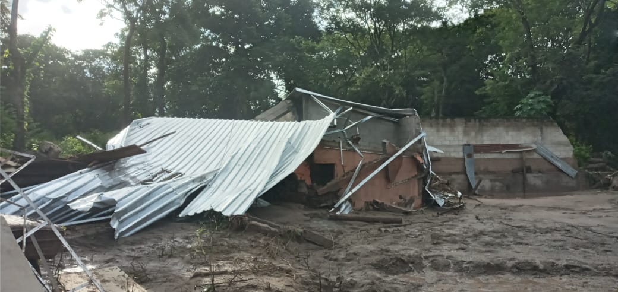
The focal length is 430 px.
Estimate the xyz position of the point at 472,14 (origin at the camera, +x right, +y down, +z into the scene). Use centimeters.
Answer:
(1011, -813, 2633)

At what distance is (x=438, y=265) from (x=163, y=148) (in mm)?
6690

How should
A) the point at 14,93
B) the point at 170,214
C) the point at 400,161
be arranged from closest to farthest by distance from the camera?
the point at 170,214 < the point at 400,161 < the point at 14,93

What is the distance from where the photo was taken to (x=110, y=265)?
4.62m

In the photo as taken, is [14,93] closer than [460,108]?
Yes

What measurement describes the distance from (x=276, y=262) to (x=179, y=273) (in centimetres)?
117

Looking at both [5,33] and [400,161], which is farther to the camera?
[5,33]

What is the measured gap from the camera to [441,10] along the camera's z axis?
26.1m

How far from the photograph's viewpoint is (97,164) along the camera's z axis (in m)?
8.20

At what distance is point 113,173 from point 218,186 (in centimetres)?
211

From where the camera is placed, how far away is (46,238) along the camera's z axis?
308cm

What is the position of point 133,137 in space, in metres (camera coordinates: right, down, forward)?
(-4.56, -0.22, 11.06)

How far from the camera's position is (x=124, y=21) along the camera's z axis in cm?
2138

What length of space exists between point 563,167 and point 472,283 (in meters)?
17.0

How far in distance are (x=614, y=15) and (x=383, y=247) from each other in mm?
23810

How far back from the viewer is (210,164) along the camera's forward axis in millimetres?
8344

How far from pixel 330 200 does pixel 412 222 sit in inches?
67.8

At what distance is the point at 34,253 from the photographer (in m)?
2.96

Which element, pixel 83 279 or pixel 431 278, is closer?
pixel 83 279

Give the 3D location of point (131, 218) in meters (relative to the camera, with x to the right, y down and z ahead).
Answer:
(-2.61, 1.06, 6.24)

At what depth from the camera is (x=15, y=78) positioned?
50.4 ft

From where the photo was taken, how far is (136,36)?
24.7 meters

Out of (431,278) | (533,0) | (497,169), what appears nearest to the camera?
(431,278)
